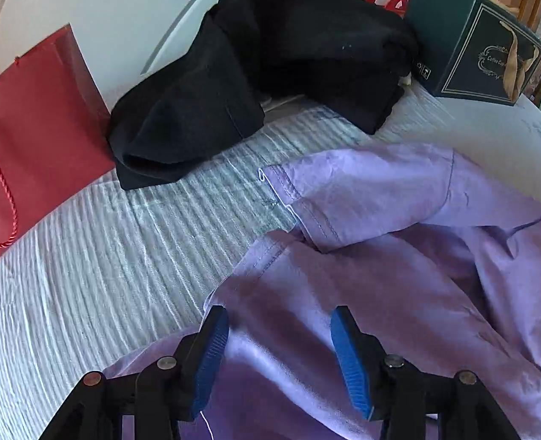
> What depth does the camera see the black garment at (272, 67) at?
~204 mm
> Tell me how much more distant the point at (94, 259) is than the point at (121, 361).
~40 mm
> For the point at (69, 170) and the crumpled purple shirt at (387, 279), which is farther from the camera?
the point at (69, 170)
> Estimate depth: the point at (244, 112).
~167 mm
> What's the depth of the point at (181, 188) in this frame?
~199 mm
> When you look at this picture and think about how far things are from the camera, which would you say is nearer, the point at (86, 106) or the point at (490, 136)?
the point at (86, 106)
